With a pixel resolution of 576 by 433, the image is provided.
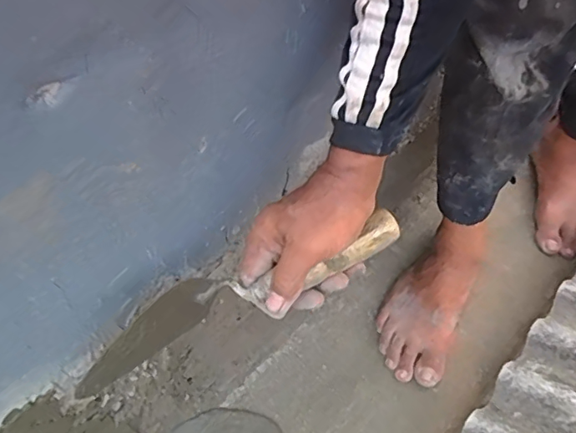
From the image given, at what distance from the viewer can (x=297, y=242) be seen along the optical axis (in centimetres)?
37.9

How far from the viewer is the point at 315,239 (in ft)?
1.24

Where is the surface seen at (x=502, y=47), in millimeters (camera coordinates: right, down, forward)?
(209, -165, 486)

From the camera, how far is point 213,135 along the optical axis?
1.366ft

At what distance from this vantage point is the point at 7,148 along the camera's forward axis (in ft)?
0.92

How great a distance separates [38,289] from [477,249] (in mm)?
559

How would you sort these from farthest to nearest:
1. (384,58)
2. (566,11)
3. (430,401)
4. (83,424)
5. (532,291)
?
(532,291), (430,401), (83,424), (566,11), (384,58)

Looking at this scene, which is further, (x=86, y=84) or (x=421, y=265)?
(x=421, y=265)

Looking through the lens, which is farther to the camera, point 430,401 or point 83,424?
point 430,401

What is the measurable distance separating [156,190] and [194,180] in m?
0.04

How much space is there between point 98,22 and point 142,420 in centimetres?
46.5

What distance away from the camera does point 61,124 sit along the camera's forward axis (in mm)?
294

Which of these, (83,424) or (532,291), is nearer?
(83,424)

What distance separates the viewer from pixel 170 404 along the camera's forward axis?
0.61m

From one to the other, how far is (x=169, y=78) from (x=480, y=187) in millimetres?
432

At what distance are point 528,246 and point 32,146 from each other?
0.77 meters

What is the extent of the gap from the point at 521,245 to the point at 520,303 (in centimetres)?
11.0

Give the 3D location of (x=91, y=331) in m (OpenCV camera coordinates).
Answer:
(-0.177, 0.103, 0.447)

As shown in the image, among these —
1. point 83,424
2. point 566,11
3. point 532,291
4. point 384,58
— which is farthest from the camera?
point 532,291

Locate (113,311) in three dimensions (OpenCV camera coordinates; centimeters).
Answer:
(-15.8, 8.6, 45.3)

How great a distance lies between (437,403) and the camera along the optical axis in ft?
2.17

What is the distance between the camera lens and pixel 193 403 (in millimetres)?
640

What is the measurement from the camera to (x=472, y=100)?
547 millimetres
